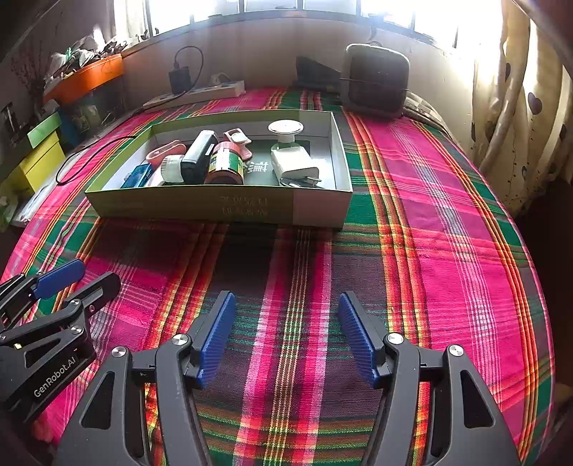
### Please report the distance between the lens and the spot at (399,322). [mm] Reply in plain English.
The depth of the spot at (399,322) is 114 mm.

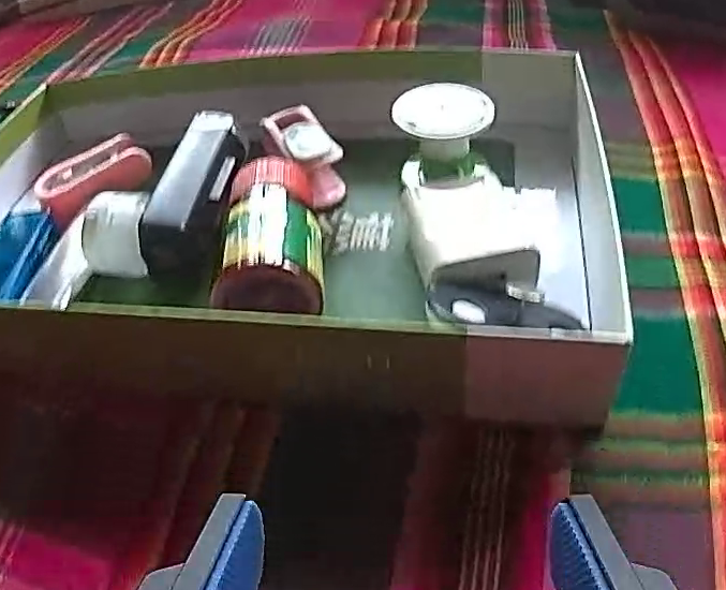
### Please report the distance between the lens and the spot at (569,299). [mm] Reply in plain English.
The depth of the spot at (569,299) is 193 mm.

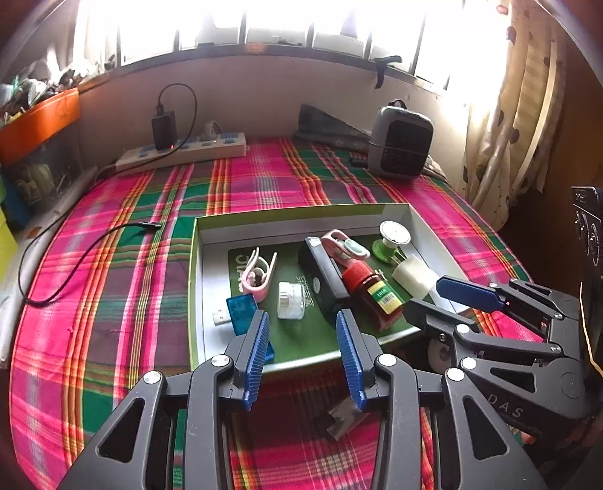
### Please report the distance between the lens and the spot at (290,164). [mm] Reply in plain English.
The depth of the spot at (290,164) is 377 mm.

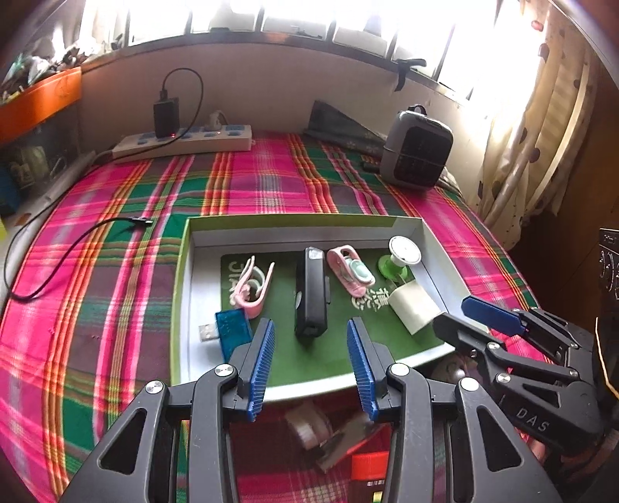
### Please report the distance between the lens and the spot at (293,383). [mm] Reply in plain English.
The depth of the spot at (293,383) is 145 mm.

